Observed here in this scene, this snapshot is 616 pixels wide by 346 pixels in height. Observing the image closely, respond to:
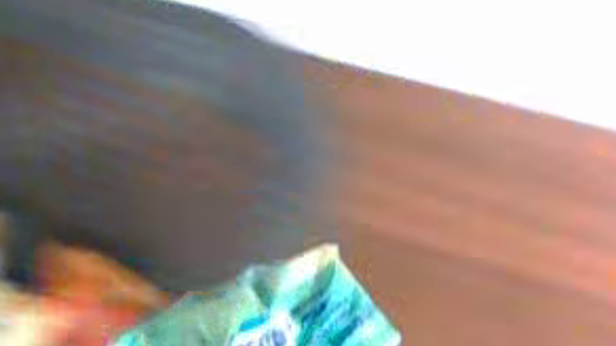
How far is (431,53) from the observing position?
23.82 inches

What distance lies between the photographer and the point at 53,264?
1.559 ft

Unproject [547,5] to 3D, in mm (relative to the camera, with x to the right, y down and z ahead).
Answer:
(167, -121, 531)

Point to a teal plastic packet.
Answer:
(285, 344)

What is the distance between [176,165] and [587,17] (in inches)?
13.07

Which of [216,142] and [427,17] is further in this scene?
[427,17]

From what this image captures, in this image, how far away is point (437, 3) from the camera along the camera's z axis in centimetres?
55.7

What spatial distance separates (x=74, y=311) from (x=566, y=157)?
41.6 cm

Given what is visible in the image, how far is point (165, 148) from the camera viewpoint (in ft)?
1.157

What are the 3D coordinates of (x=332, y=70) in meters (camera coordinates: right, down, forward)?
(0.019, -0.094, 0.643)

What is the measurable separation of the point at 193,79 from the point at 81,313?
228mm

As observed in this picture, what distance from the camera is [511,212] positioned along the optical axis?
1.924 ft

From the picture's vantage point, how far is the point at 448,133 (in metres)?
0.619

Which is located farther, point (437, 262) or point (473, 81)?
point (473, 81)

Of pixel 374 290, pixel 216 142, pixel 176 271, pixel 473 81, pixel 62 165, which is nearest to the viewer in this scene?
pixel 216 142

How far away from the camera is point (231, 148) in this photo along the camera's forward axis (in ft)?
1.070

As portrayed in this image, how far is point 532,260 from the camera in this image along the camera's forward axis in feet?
1.860

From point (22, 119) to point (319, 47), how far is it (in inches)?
12.53
